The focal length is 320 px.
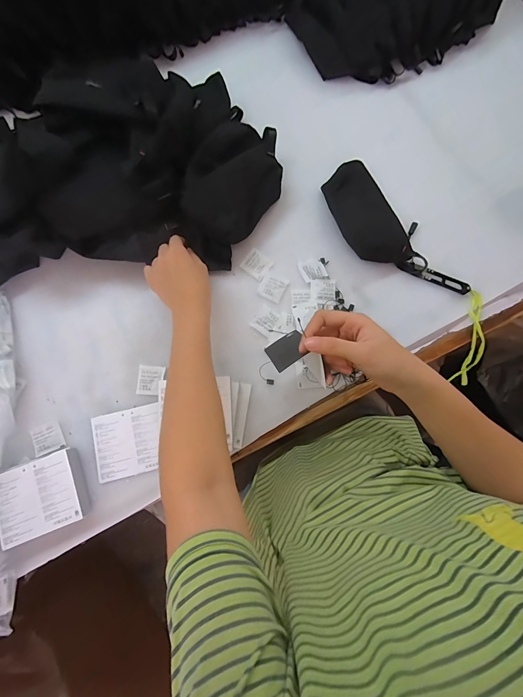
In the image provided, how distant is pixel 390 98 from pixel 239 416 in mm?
641

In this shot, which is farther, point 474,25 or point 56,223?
point 474,25

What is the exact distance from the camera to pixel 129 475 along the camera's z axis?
1.442 feet

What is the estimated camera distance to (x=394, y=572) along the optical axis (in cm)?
23.8

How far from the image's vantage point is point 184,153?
46.1 cm

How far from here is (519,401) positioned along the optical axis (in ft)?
2.918

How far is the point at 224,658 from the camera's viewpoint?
18.4 cm

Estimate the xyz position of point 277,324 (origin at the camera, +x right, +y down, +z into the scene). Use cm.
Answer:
(2.4, -3.7, 49.0)

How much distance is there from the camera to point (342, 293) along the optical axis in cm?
50.8

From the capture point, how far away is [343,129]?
63.9cm

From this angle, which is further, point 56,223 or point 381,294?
point 381,294

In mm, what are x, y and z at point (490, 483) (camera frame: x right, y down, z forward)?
(249, 147, 351)

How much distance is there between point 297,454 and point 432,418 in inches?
7.92

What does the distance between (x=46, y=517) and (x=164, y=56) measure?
791mm

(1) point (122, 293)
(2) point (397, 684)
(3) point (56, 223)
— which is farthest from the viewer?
(1) point (122, 293)

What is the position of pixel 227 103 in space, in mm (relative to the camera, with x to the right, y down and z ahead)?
(-58, -424, 555)

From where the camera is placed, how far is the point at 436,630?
19.3cm

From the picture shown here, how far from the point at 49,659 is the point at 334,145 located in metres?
1.208

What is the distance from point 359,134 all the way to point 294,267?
348 millimetres

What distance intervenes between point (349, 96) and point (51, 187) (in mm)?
550

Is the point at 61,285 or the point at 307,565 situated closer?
the point at 307,565

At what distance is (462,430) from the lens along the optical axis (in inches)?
13.60

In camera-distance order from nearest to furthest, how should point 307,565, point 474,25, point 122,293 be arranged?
point 307,565 → point 122,293 → point 474,25
